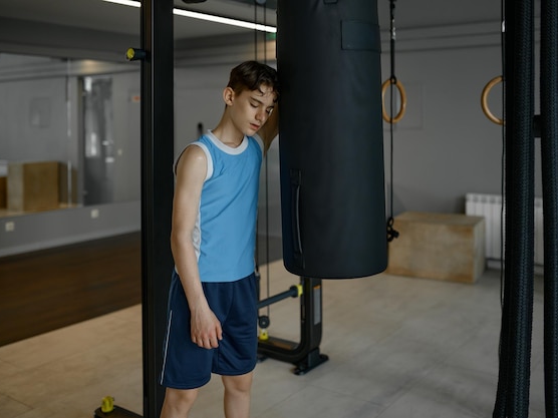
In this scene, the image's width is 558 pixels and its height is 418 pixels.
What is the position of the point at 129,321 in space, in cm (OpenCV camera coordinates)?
(-109, 82, 473)

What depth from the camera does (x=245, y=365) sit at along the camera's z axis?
215 centimetres

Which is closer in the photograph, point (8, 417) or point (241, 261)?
point (241, 261)

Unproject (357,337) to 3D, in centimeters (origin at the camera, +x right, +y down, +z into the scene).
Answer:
(53, 86, 430)

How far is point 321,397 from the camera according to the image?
332 cm

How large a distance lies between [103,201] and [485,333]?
236 inches

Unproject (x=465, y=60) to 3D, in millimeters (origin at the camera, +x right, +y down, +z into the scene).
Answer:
(1932, -1541, 6687)

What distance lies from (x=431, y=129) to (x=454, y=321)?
2.89 m

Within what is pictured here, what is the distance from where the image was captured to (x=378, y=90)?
5.94ft

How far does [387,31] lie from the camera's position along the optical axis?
7032 millimetres

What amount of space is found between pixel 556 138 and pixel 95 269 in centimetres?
561

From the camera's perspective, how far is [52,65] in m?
8.03

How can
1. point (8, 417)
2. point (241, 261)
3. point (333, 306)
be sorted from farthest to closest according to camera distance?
point (333, 306), point (8, 417), point (241, 261)

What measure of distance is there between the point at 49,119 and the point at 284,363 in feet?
18.3

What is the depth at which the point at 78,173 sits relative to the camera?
848 centimetres

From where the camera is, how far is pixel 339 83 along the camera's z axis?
171cm

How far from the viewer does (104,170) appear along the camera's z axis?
8.87 metres

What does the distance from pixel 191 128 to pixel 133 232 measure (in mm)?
1681

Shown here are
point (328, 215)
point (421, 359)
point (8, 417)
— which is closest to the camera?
point (328, 215)

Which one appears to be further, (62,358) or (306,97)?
(62,358)

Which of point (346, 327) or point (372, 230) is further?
point (346, 327)

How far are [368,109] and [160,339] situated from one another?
52.1 inches

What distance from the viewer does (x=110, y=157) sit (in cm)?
897
